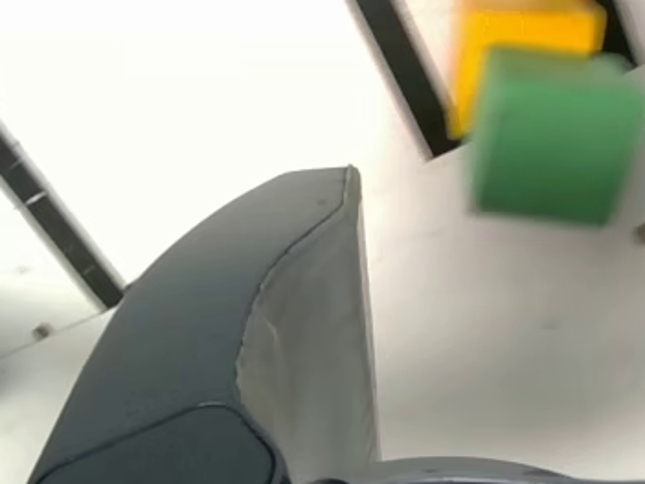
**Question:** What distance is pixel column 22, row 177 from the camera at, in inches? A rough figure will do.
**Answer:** 14 in from the camera.

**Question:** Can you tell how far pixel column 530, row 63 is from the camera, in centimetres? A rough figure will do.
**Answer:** Somewhere near 20 cm.

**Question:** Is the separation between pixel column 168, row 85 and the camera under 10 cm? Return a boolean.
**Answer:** False

